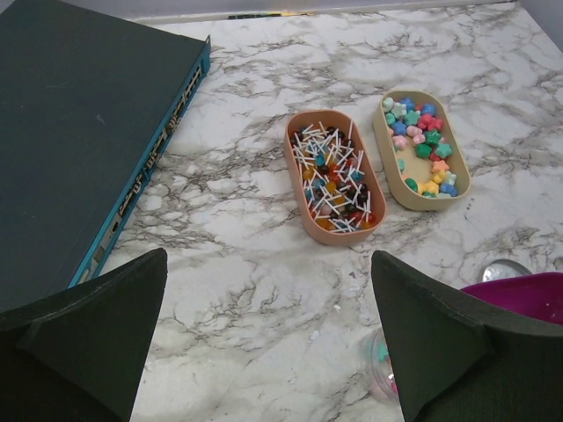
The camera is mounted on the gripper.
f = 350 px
### I'd like to know the width of the tan tray near (417, 167). (Unit: centimetres) Leave out the unit.
11.2

### How far away from the viewer does the tan tray near (417, 167) sit in centimetres? Leave out the unit.
50.5

### Depth of the purple scoop near (534, 296) from the viewer in centimetres? Leave out the unit.
28.8

